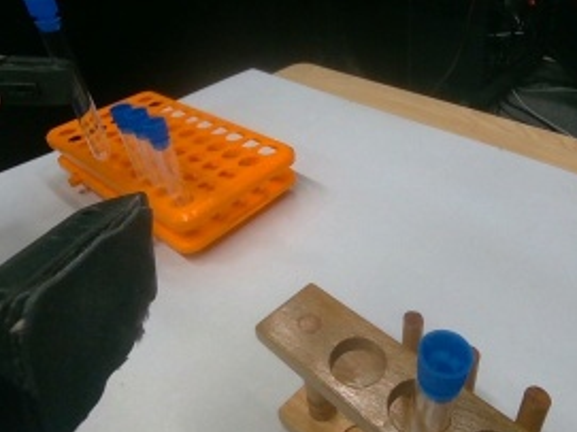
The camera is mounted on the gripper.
Mirror the photo across its vertical centre line. From the blue-capped tube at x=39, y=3, which way is the blue cap at x=443, y=352 now, left or right?
A. right
B. left
B. left
With pixel rows counted downward from the top edge, which has the smaller row number, the blue-capped tube or the blue cap at x=443, y=352?
A. the blue-capped tube
B. the blue cap
A. the blue-capped tube
Suppose the blue-capped tube is rotated so it points at the blue cap at x=443, y=352. Does it then point right or left in the camera's view?
A. left
B. right
B. right
Calling sorted(objects, key=lambda o: o.y) on pixel coordinates with y pointing down, which is first, the blue-capped tube or the blue cap at x=443, y=352?
A. the blue-capped tube
B. the blue cap
A. the blue-capped tube
